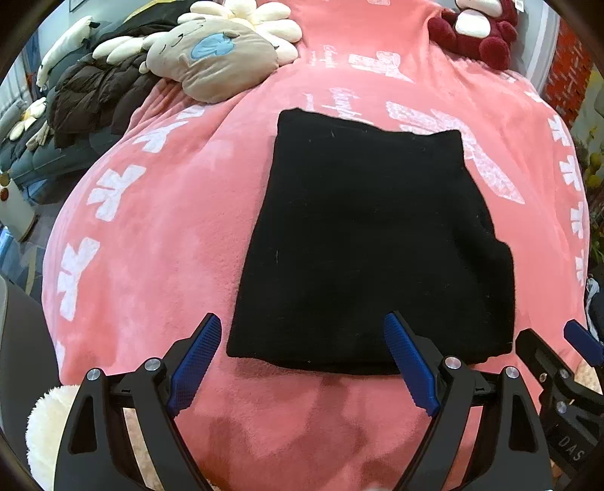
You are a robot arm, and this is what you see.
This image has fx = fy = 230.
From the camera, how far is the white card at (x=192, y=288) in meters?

Not in the image.

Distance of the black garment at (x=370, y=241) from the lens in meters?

0.155

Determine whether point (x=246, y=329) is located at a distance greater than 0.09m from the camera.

Yes.

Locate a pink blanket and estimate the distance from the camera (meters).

(x=158, y=234), 0.219m

